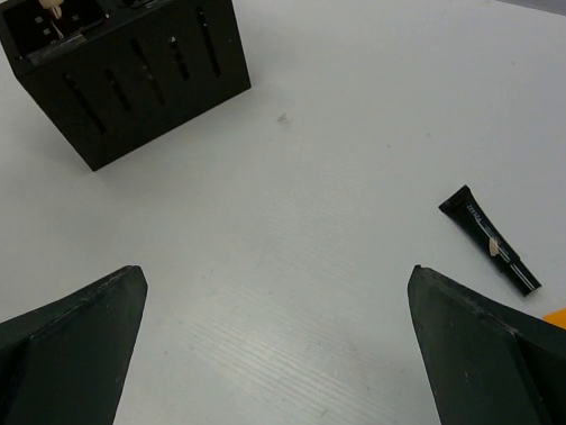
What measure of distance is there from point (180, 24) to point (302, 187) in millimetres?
176

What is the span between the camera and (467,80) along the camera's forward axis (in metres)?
0.447

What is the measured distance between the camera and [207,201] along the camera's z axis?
409 mm

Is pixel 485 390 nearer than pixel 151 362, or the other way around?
pixel 485 390

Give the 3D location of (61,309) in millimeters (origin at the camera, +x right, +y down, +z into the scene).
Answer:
(-51, 22, 100)

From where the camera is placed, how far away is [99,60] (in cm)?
35.8

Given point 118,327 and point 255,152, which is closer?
point 118,327

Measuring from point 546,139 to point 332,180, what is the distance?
19.6 centimetres

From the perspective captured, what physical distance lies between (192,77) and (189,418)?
11.76 inches

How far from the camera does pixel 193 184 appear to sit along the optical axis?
420mm

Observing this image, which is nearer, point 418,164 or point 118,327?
point 118,327

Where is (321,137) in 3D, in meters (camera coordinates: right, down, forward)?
(0.037, -0.072, 0.431)

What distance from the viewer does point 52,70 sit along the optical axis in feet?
1.123

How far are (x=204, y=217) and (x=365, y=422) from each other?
0.212m

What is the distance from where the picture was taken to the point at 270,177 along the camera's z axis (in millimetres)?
415

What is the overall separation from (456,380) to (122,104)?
1.233ft

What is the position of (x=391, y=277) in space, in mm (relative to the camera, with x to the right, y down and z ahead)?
(86, 51, 353)

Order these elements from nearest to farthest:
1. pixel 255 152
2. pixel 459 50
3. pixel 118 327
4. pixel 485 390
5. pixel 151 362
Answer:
pixel 485 390 < pixel 118 327 < pixel 151 362 < pixel 255 152 < pixel 459 50

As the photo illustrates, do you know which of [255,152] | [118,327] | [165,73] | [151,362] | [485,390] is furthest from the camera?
[255,152]

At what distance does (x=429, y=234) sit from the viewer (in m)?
0.367

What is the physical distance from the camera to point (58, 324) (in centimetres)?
9.3

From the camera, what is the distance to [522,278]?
1.072 ft

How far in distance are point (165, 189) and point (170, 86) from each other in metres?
0.098
